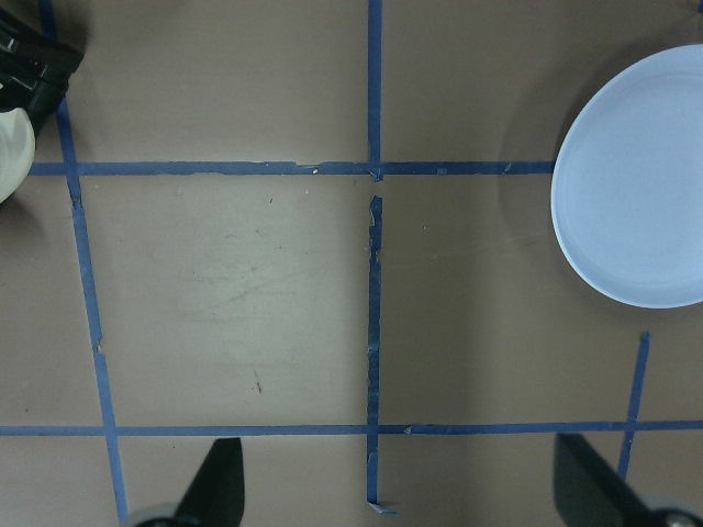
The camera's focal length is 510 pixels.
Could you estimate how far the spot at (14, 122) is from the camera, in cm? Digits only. 36.2
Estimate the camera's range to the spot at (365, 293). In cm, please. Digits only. 43.8
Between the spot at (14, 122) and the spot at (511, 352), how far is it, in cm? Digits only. 43.3
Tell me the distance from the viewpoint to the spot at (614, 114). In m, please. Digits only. 0.393
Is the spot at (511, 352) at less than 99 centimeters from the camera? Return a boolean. true
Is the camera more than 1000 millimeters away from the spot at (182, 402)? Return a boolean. false
